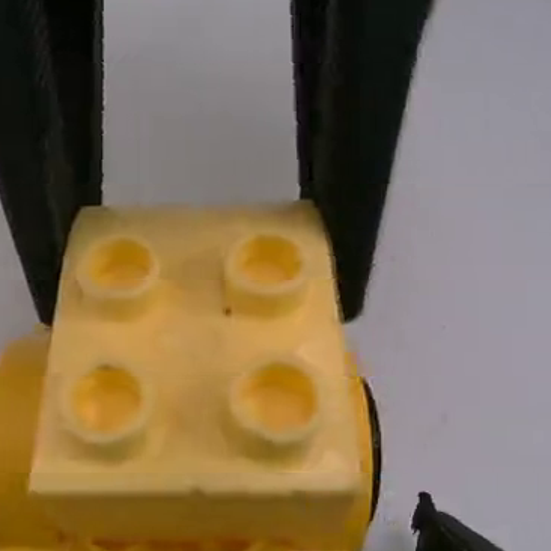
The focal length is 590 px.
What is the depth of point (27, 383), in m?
0.079
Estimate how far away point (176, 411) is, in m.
0.062
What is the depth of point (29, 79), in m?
0.065
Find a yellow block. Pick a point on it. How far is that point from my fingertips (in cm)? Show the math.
Where the fingertips would meet: pixel (192, 547), depth: about 9.5 cm
Yellow block: pixel (197, 411), depth: about 6.2 cm
Ahead = object depth - fingertip depth = 6.2 - 9.5 = -3.3 cm
Right of the fingertips: about 0.0 cm
Down from the fingertips: about -2.6 cm
Straight-line distance = sqrt(ahead^2 + right^2 + down^2) = sqrt((-3.3)^2 + 0.0^2 + (-2.6)^2) = 4.2 cm
